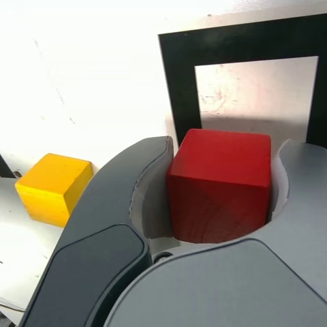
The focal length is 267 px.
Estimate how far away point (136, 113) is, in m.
0.175
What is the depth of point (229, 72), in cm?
14.4
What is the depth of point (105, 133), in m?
0.192
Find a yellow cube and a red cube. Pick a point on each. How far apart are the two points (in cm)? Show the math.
Yellow cube: at (54, 187), depth ≈ 19.1 cm
Red cube: at (220, 182), depth ≈ 9.9 cm
Difference across the image ≈ 10.4 cm
Depth difference = 19.1 - 9.9 = 9.2 cm
Distance = √(difference across the image² + depth difference²) = √(10.4² + 9.2²) = 13.9 cm
